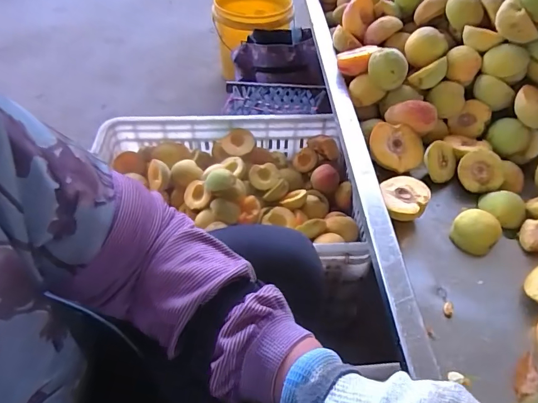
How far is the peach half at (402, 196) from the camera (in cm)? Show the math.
Endpoints: (382, 194), (431, 194)
Actual size ≈ 6.3 cm
Size in the image = 431 - 382 = 49 px
Focal length ≈ 410 px
Depth = focal length × actual size / size in the image = 410 × 6.3 / 49 = 52.7 cm
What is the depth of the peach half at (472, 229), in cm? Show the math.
Endpoints: (456, 216), (493, 246)
Actual size ≈ 5.8 cm
Size in the image = √((493 - 456)² + (246 - 216)²) = 48 px
Depth = focal length × actual size / size in the image = 410 × 5.8 / 48 = 49.5 cm
